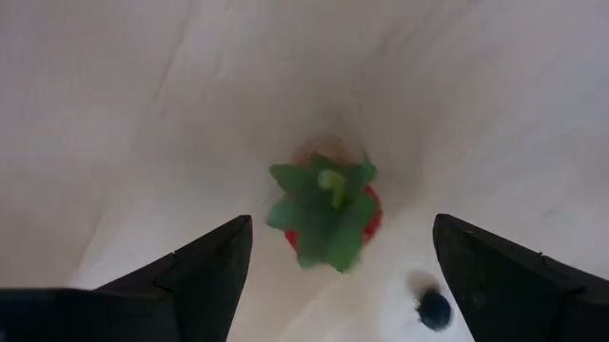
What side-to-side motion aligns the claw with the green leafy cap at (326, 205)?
Should be 0.4 centimeters left.

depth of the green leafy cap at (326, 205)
Estimated at 10.4 centimeters.

